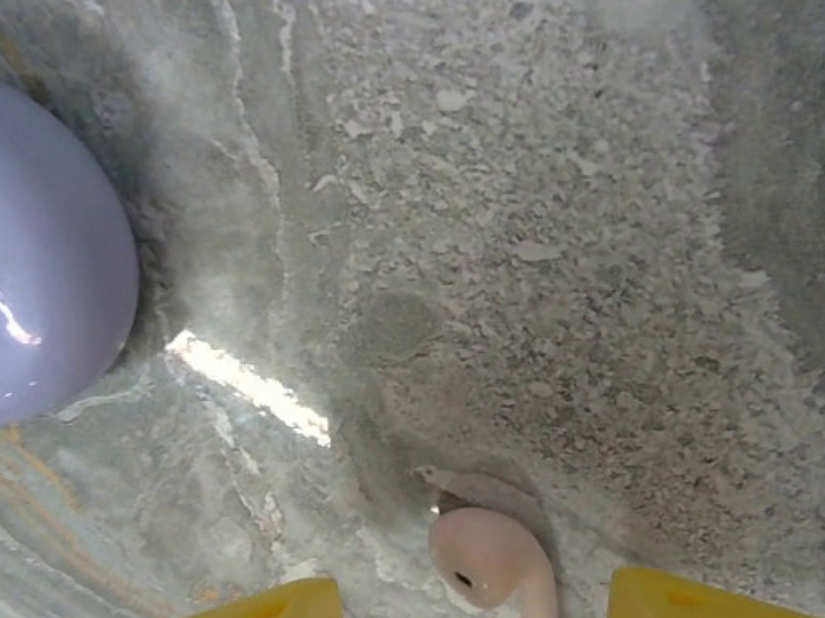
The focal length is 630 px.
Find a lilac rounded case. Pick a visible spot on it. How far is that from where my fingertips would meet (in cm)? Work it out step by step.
Where the fingertips would meet: pixel (474, 600), depth ≈ 9.3 cm
Lilac rounded case: pixel (24, 315), depth ≈ 8.1 cm
Forward = object depth - fingertip depth = 8.1 - 9.3 = -1.2 cm
Right of the fingertips ≈ -5.9 cm
Down from the fingertips ≈ -4.2 cm
Straight-line distance = sqrt(forward^2 + right^2 + down^2) = sqrt((-1.2)^2 + (-5.9)^2 + (-4.2)^2) = 7.3 cm
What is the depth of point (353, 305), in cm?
9.4
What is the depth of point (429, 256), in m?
0.090
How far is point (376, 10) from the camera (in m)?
0.080
